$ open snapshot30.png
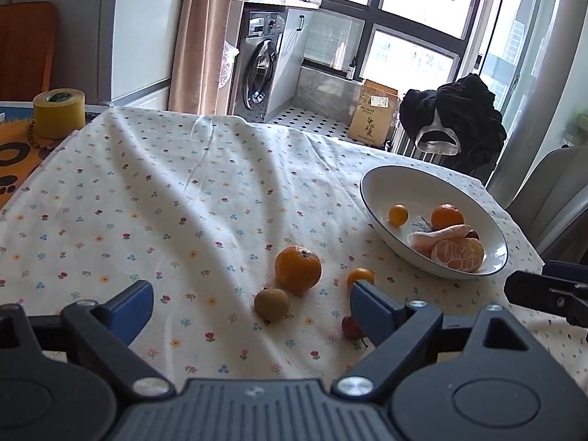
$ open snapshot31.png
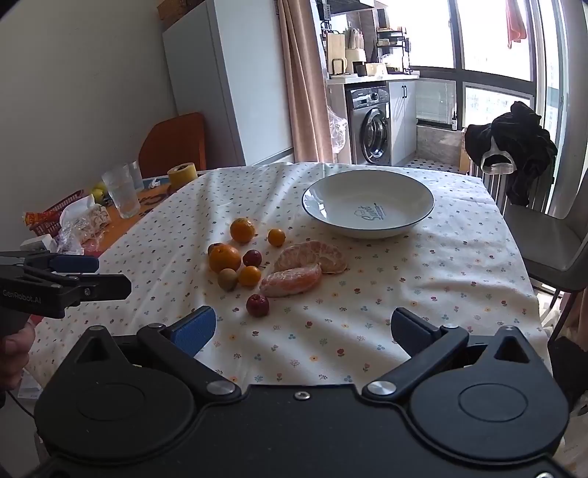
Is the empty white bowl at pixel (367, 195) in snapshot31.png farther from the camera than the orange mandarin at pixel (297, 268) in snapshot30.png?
yes
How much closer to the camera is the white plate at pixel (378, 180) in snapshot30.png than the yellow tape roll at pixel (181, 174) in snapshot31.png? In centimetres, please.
24.3 centimeters
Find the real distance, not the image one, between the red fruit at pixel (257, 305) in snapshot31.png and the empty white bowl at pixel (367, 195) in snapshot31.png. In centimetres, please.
29.2 centimeters
